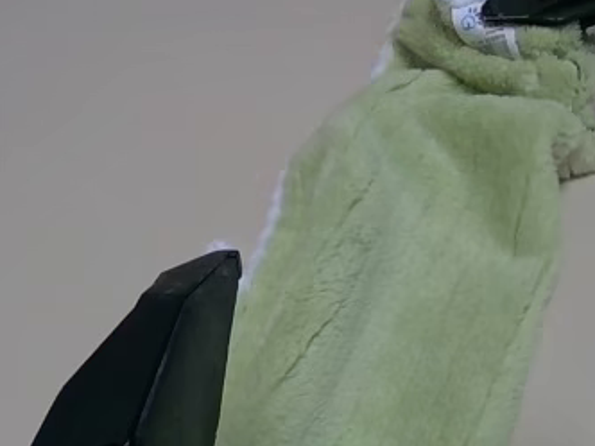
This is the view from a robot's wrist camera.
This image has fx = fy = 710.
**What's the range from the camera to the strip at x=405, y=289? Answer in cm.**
24.3cm

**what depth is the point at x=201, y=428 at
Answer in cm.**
9.9cm

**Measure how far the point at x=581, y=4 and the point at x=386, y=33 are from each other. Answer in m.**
0.139m

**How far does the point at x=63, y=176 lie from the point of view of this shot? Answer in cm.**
37.1cm

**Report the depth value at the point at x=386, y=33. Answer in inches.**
15.7in

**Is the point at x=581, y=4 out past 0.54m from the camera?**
nope

